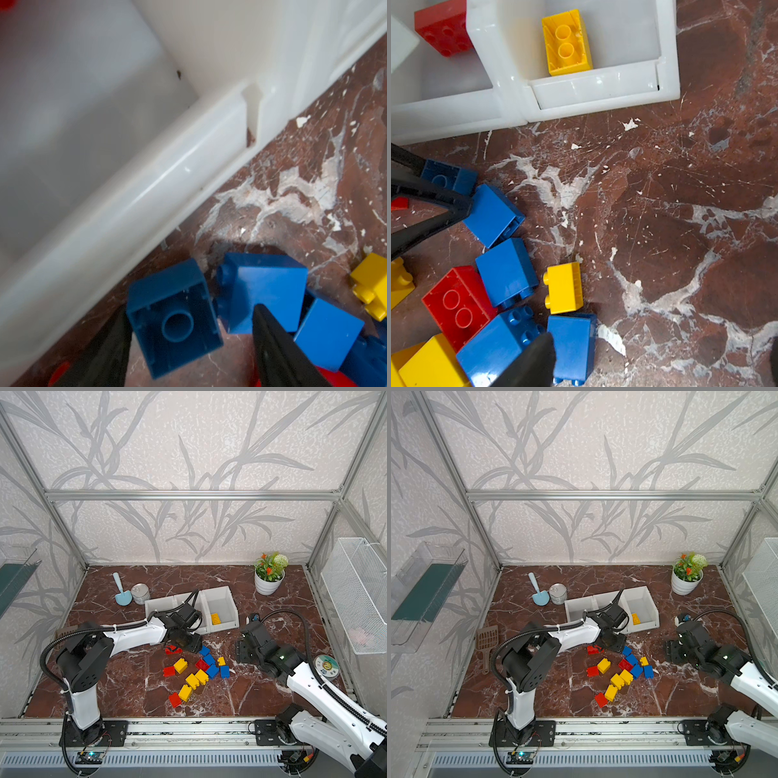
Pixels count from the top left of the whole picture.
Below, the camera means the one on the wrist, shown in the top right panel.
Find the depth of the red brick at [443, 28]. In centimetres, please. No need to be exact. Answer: 28
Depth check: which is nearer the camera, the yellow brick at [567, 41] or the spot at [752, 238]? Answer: spot at [752, 238]
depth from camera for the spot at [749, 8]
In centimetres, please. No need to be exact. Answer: 22
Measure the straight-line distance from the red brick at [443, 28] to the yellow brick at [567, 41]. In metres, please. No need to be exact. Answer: 0.11
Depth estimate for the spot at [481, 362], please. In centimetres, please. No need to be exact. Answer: 22
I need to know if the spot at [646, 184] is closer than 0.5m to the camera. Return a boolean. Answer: True
